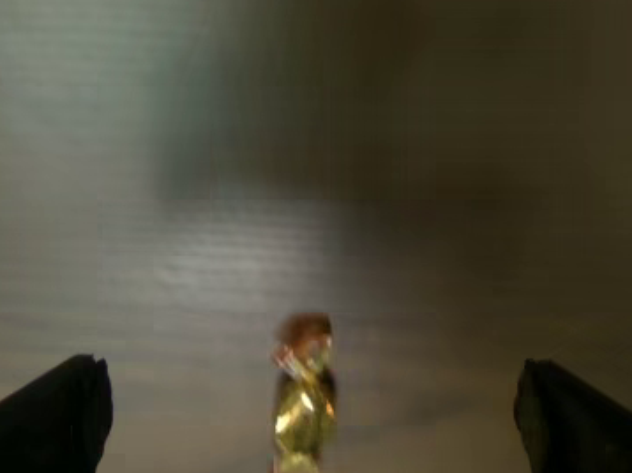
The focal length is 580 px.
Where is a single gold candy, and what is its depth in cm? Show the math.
Pixel: (302, 412)
Opposite edges: (274, 402), (336, 402)
Apparent size = 336 − 274 = 62 px
Actual size ≈ 2.7 cm
Distance from the camera = focal length × actual size / apparent size = 580 × 2.7 / 62 = 25.3 cm
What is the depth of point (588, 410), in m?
0.074
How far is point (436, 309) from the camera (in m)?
0.254
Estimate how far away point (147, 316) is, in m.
0.248
